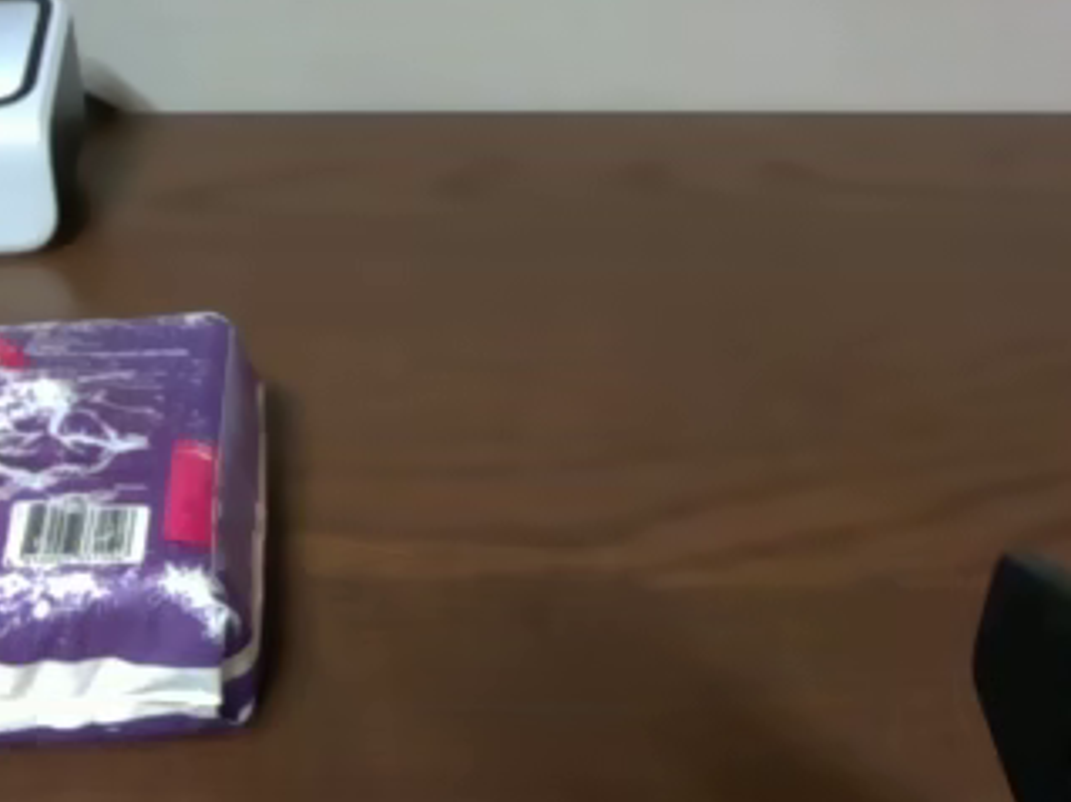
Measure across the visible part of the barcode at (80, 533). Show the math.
Real span: about 3.1 cm
Edge pixels: (11, 533), (146, 533)
Span in the image = 146 - 11 = 135 px
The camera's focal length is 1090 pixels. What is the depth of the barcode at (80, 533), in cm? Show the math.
Depth = focal length * real span / span in the image = 1090 * 3.1 / 135 = 25.0 cm
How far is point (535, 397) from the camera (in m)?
0.388
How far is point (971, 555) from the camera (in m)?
0.319
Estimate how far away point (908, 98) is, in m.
0.596
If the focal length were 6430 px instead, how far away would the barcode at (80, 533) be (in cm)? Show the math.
Depth = focal length * real span / span in the image = 6430 * 3.1 / 135 = 147.7 cm
